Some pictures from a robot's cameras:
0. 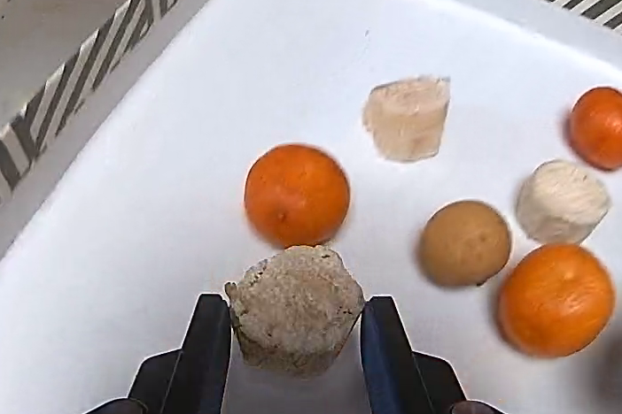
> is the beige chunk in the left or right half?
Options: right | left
right
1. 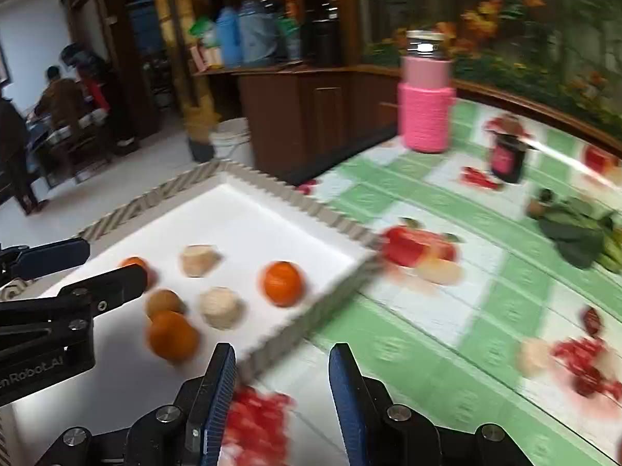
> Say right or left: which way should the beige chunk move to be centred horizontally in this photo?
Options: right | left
right
